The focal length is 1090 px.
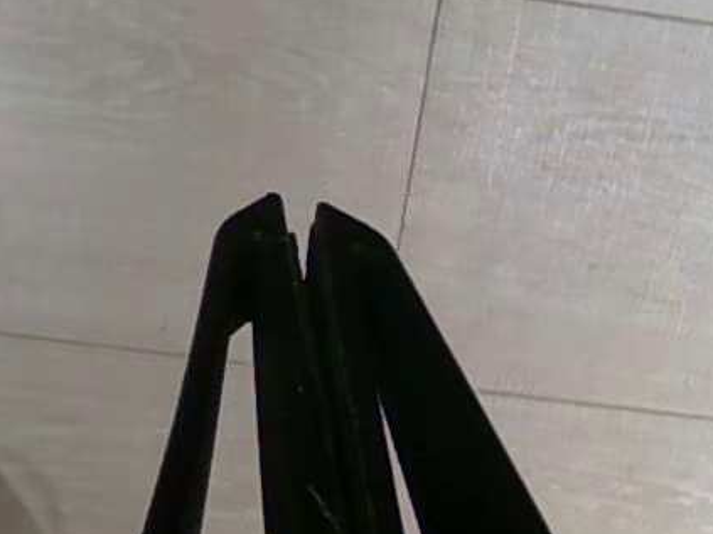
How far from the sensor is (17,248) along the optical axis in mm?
516

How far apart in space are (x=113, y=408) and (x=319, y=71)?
196mm

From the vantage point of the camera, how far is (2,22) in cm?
49.6

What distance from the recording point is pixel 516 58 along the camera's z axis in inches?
21.09

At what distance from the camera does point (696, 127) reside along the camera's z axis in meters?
0.554

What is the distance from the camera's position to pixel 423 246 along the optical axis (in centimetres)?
54.6

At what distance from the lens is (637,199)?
0.557 m

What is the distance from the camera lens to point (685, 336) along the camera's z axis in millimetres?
572

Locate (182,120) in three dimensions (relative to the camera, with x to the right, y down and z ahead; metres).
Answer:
(-0.085, -0.071, 0.517)

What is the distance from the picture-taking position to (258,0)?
0.513 meters

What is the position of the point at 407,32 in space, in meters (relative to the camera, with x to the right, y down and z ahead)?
(0.022, -0.112, 0.526)

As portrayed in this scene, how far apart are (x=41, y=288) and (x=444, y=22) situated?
0.768ft

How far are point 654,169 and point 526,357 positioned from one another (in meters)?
0.112

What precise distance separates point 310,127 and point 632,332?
0.636 feet

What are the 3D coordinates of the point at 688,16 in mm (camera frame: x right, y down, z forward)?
(156, -120, 545)

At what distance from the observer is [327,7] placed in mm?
518
